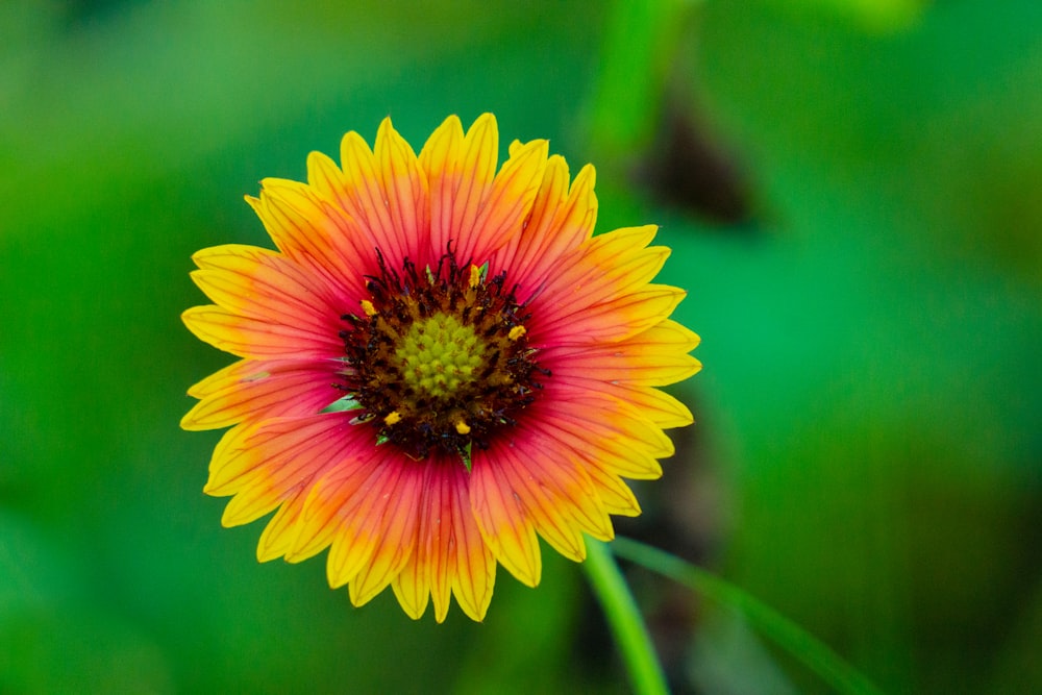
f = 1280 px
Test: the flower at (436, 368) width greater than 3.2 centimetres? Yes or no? yes
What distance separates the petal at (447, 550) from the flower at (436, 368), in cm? 2.0 centimetres
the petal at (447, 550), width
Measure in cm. 0.8 centimetres
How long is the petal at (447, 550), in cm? 1.7 centimetres
